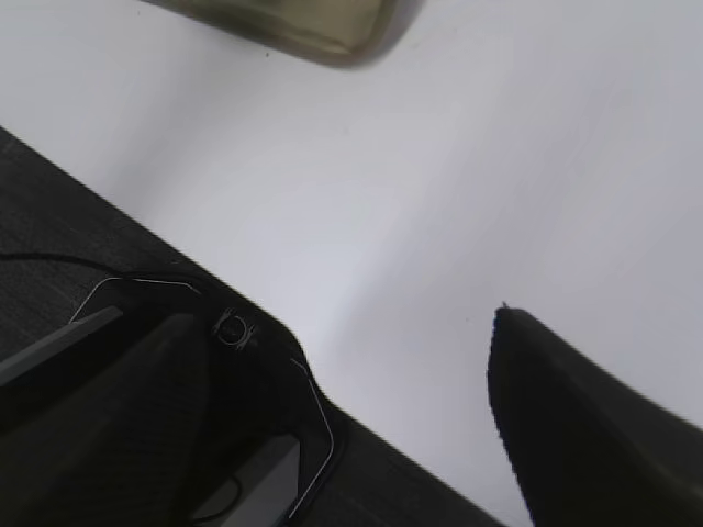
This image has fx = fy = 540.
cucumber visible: No.
